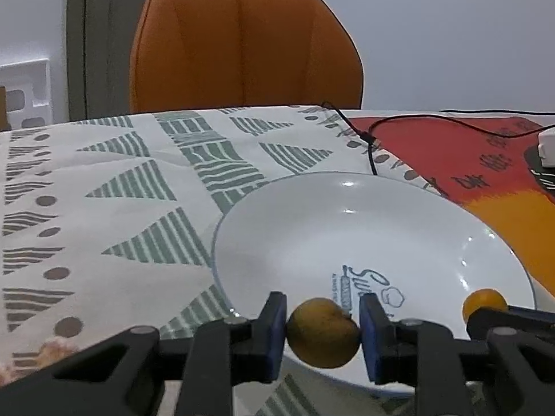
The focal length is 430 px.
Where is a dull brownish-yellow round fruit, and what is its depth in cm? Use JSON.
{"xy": [321, 332], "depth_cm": 12.6}
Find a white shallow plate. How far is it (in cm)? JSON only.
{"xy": [327, 234], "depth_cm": 32.3}
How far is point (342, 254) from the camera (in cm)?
31.3
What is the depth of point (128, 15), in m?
1.40
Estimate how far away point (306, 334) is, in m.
0.13
